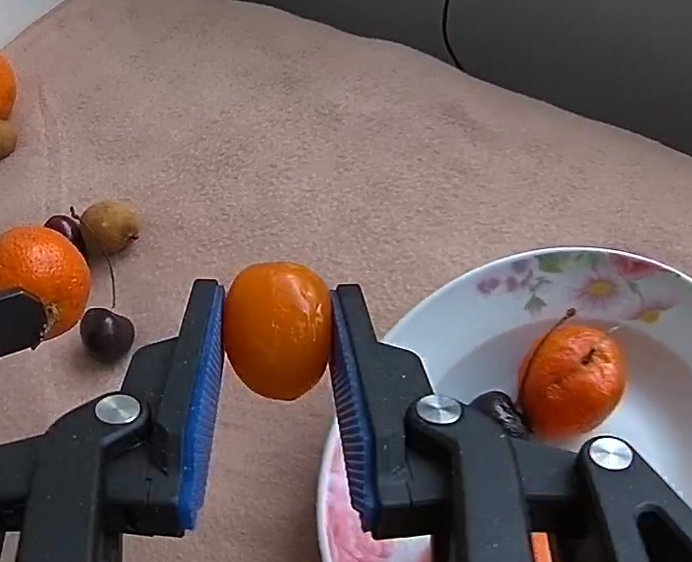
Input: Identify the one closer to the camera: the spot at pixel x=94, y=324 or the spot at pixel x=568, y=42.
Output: The spot at pixel x=94, y=324.
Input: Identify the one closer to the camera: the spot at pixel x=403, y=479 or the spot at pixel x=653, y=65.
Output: The spot at pixel x=403, y=479.
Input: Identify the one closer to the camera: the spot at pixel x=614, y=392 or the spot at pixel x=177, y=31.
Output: The spot at pixel x=614, y=392.
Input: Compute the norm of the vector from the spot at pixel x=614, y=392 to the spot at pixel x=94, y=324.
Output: Around 20.9 cm, point to point.
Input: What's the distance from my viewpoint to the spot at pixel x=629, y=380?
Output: It's roughly 21.2 cm from the lens.
